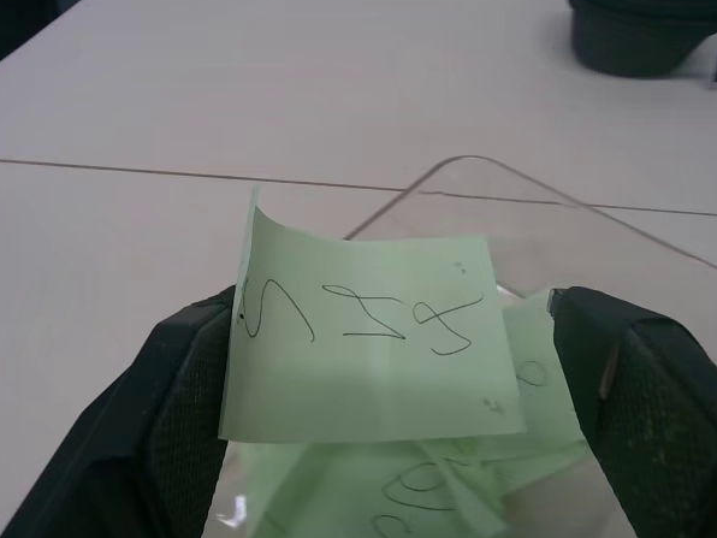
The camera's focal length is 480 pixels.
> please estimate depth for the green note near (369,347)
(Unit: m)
0.100 m or so.
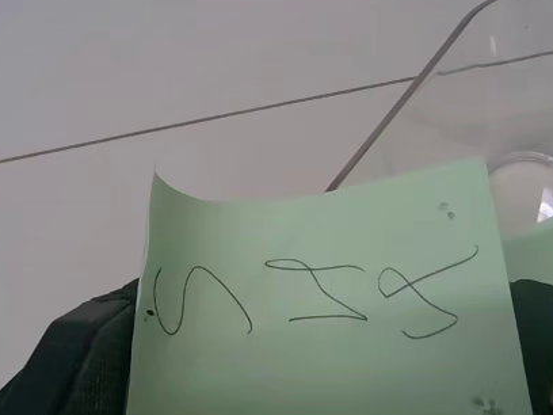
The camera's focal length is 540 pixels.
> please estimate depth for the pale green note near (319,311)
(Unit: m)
0.087 m or so.
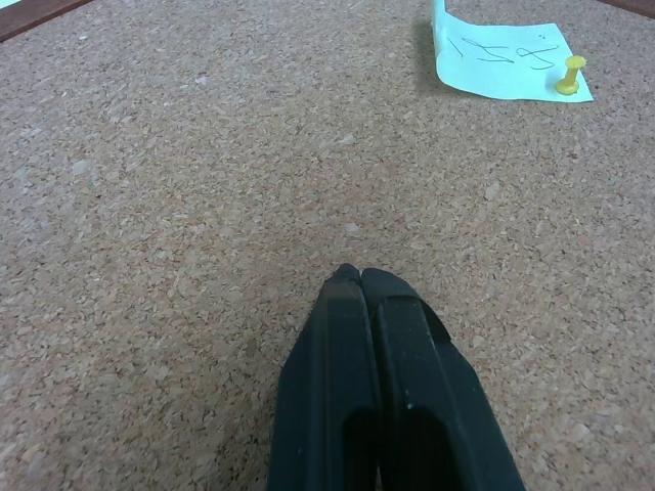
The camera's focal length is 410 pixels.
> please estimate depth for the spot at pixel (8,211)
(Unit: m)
0.115 m or so.
